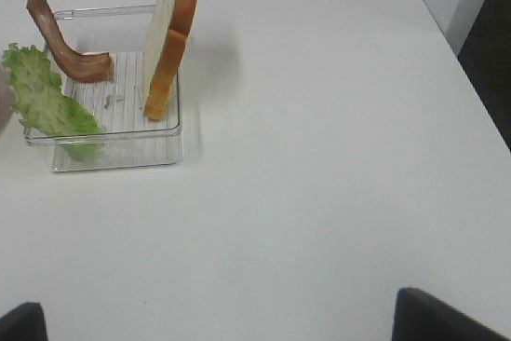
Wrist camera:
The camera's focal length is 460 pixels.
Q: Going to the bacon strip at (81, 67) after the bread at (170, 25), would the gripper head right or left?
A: left
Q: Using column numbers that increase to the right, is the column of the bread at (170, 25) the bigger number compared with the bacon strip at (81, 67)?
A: yes
